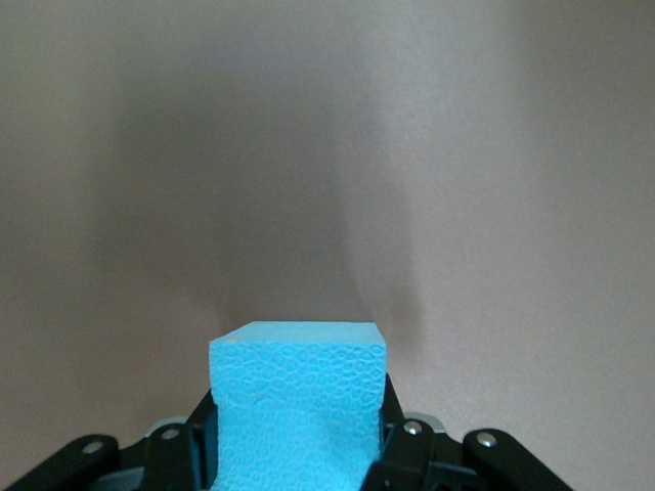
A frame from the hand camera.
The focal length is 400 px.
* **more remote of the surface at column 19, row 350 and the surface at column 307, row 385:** surface at column 19, row 350
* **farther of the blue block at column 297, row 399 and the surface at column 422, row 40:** surface at column 422, row 40
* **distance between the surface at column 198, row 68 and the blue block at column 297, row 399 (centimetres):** 18
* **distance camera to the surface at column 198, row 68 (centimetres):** 21
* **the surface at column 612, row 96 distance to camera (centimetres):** 19
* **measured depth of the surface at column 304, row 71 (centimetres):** 20
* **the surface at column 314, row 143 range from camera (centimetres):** 20
